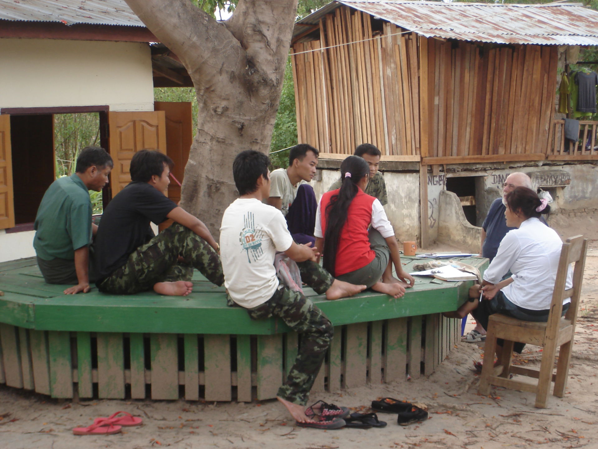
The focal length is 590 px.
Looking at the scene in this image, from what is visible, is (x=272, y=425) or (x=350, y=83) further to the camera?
(x=350, y=83)

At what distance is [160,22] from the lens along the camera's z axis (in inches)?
188

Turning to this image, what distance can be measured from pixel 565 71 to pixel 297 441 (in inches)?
458

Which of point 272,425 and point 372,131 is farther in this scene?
point 372,131

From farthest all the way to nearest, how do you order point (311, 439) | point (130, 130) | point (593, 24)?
point (593, 24)
point (130, 130)
point (311, 439)

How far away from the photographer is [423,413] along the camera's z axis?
12.7ft

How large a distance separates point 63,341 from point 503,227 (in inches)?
151

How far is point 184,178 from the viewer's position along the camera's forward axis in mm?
5332

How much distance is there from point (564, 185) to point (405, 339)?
9746 millimetres

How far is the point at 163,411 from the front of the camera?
396cm

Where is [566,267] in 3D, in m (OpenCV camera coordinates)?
(1.77, 0.28, 3.88)

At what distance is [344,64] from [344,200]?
843 centimetres

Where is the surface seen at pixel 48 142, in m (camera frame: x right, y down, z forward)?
(-3.96, -1.30, 9.28)

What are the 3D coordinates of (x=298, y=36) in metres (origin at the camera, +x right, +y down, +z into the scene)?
(-0.02, -4.13, 12.91)

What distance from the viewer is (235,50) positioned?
5.03 m

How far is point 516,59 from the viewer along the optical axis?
11.5 m

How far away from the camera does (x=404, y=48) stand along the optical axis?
10.6 meters

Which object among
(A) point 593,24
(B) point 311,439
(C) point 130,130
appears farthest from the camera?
(A) point 593,24

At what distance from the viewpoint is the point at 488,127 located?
11.4 meters

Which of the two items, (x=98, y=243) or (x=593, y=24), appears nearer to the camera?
(x=98, y=243)

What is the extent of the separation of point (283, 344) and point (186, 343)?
2.23 feet

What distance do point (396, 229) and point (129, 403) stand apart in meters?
7.96

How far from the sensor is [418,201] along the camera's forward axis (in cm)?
1082
